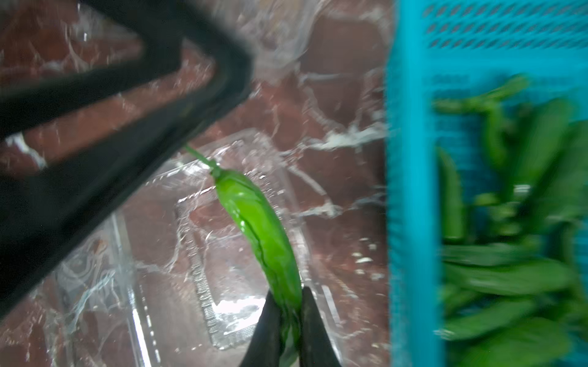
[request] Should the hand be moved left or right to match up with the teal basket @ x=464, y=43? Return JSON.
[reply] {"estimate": "right"}
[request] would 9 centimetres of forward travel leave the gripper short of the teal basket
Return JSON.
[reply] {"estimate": true}
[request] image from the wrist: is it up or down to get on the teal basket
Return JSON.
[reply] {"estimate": "up"}
